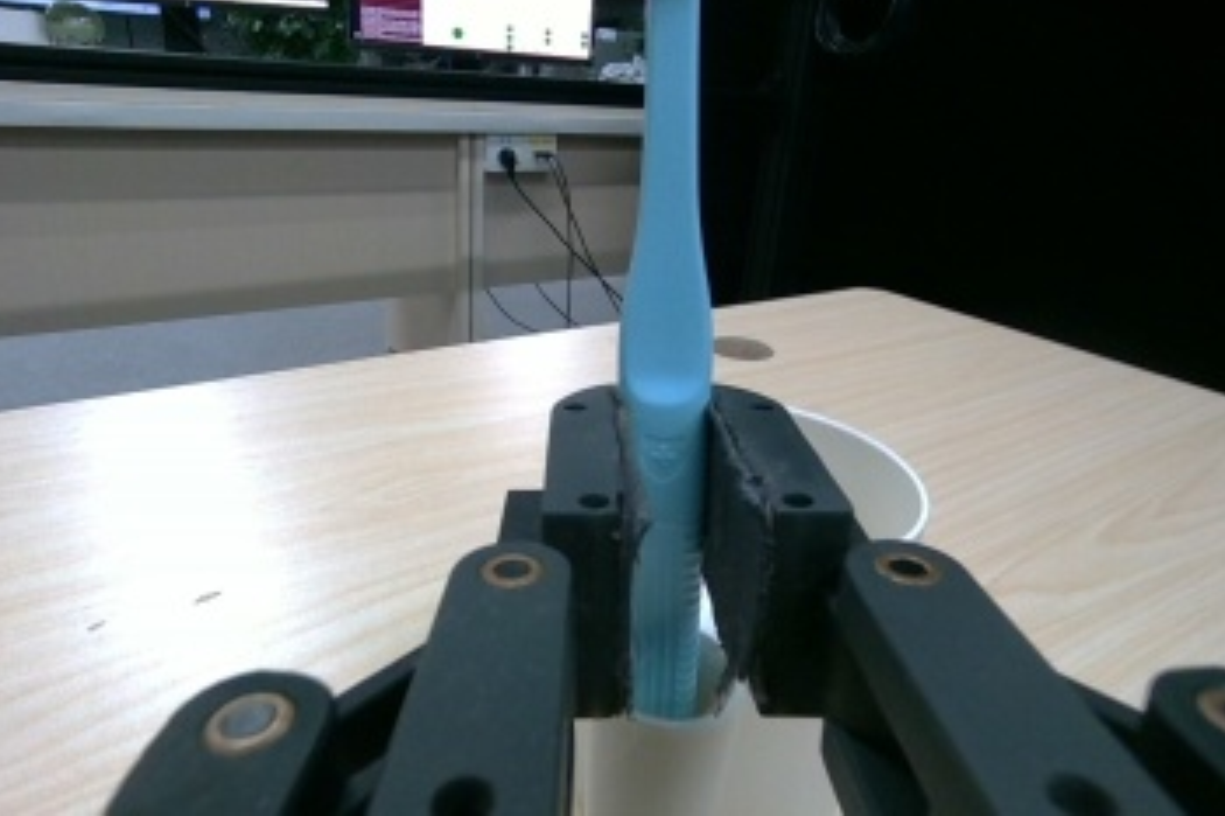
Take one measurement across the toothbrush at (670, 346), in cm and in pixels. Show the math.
Actual span ≈ 1.0 cm
Edge pixels: (621, 346), (708, 346)
Apparent span = 708 - 621 = 87 px
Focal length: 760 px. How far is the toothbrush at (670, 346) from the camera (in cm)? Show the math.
Depth = focal length * actual span / apparent span = 760 * 1.0 / 87 = 8.7 cm
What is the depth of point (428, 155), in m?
1.379
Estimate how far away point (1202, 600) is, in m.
0.297
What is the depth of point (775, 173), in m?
1.350
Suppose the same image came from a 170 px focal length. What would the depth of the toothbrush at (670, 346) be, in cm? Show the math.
Depth = focal length * actual span / apparent span = 170 * 1.0 / 87 = 2.0 cm
